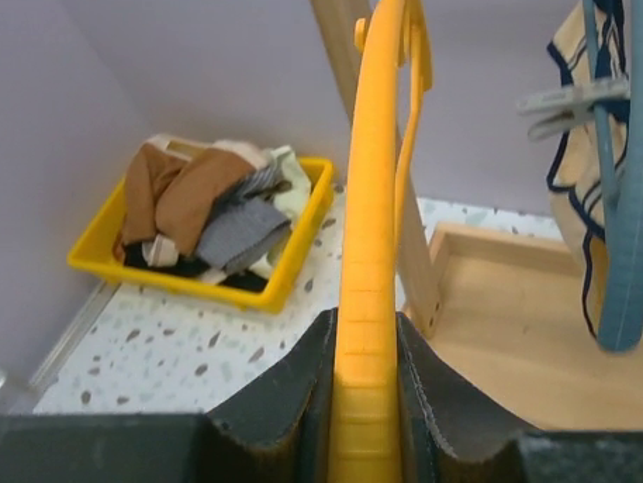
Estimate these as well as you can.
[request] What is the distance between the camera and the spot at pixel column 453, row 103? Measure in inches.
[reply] It's 25.3 in away.
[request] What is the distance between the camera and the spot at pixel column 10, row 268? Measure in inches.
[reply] It's 32.9 in away.
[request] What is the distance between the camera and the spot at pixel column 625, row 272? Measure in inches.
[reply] It's 7.0 in away.
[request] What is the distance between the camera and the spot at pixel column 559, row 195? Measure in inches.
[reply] It's 18.0 in away.
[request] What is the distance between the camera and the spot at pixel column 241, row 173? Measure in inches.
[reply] It's 30.9 in away.
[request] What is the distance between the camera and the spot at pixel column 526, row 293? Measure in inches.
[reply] It's 25.8 in away.
